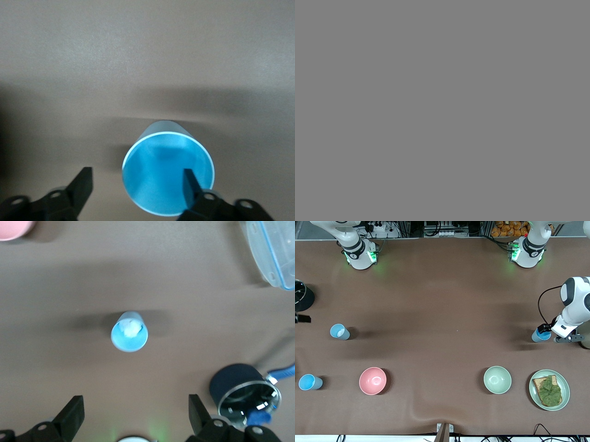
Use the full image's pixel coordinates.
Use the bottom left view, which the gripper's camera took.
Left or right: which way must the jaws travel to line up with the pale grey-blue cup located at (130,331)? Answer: left
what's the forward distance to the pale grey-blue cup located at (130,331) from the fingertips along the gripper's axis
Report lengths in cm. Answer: 28.1 centimetres
